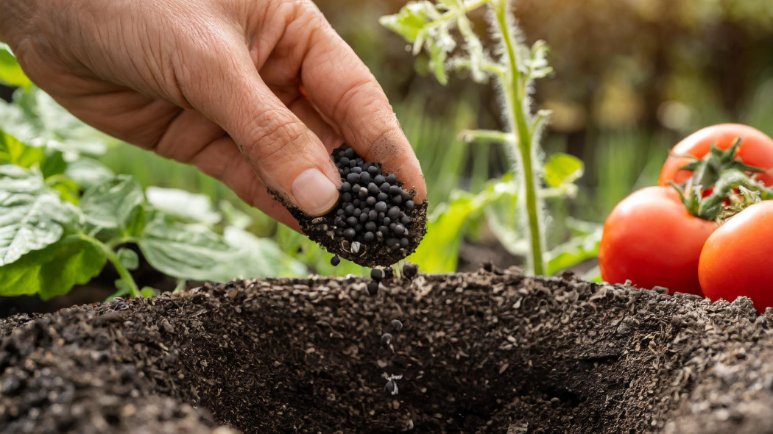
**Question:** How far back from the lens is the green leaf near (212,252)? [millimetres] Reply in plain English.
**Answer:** The depth is 458 mm.

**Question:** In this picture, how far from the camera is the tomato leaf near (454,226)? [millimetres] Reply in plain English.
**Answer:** The depth is 537 mm.

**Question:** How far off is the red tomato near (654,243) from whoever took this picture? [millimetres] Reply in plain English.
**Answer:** Around 417 mm.

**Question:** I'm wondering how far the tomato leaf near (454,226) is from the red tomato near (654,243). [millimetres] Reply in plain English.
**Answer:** roughly 151 mm

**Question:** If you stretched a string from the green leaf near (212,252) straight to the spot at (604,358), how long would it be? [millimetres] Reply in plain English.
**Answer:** Estimated: 218 mm.

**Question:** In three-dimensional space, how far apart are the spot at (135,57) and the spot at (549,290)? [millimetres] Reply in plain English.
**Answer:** About 221 mm apart.

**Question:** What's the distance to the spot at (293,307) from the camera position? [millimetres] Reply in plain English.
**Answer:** Around 370 mm.

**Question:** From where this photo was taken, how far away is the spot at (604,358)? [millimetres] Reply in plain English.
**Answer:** It's roughly 364 mm from the lens.

